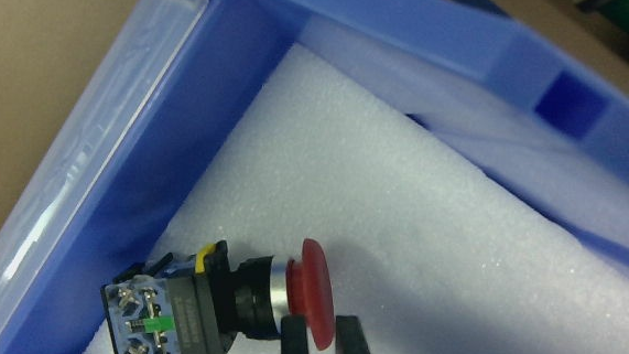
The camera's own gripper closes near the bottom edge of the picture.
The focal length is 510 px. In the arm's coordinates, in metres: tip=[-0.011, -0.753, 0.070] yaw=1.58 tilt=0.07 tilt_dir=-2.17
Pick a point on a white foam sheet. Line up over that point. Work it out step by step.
White foam sheet: at (470, 291)
Going straight down, the gripper lands at: (318, 342)
Error right in the picture ≈ 0.059 m
Error up in the picture ≈ 0.004 m
Picture right, in the arm's axes = (cos(yaw), sin(yaw)) = (cos(1.58), sin(1.58)) = (-0.009, 1.000)
Picture up, in the arm's axes = (-sin(yaw), cos(yaw)) = (-1.000, -0.009)
Move = error right × picture right + error up × picture up = 0.059 × (-0.009, 1.000) + 0.004 × (-1.000, -0.009) = (-0.005, 0.059) m
New position = tip + move = (-0.011, -0.753) + (-0.005, 0.059) = (-0.016, -0.694) m
Length of the move = √((-0.005)² + 0.059²) = 0.059 m
Lined up before moving (within 0.02 m)? 0.059 ≥ 0.02, so no
